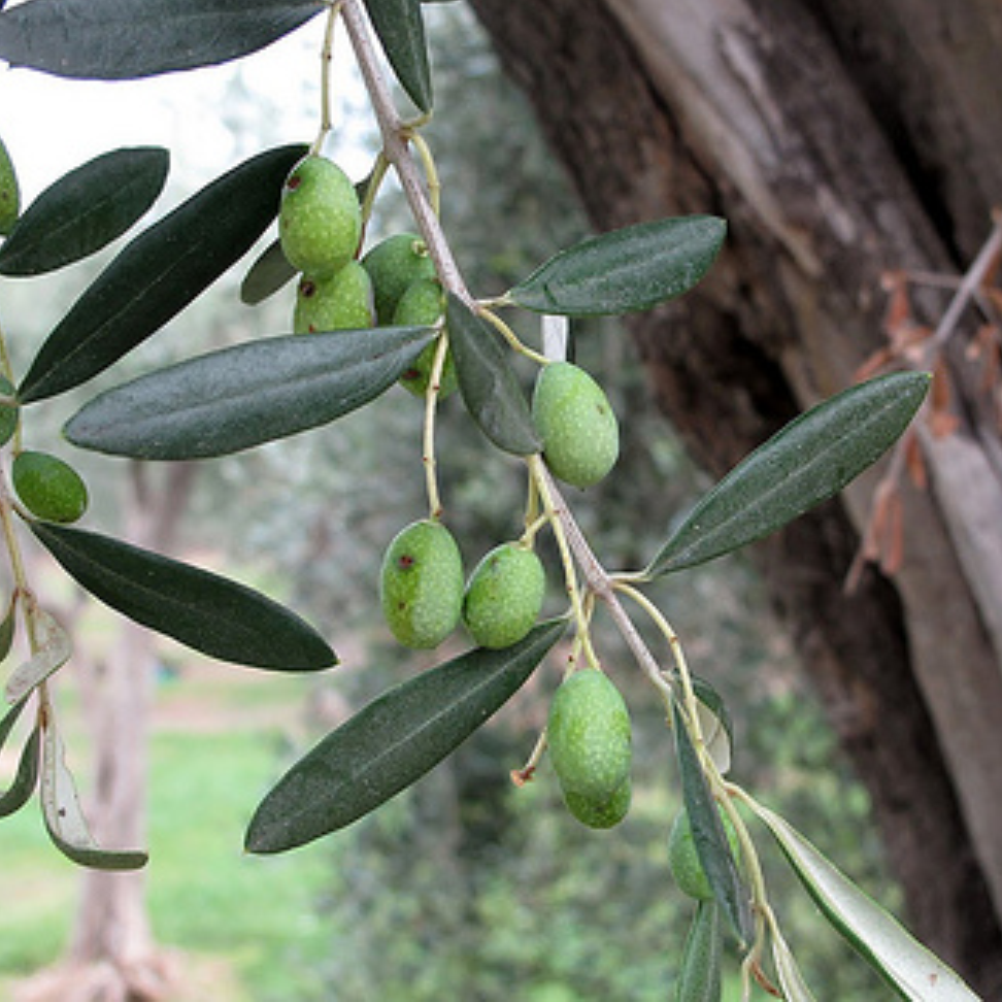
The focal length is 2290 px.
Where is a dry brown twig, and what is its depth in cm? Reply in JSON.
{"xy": [994, 245], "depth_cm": 70.3}
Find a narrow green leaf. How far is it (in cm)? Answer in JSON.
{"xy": [245, 394], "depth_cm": 31.5}
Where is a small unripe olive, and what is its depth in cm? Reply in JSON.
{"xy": [589, 737], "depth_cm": 31.5}
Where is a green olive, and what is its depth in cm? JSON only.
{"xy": [422, 582], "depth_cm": 32.1}
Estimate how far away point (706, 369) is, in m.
0.841
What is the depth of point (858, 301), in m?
0.767
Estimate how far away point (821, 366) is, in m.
0.795
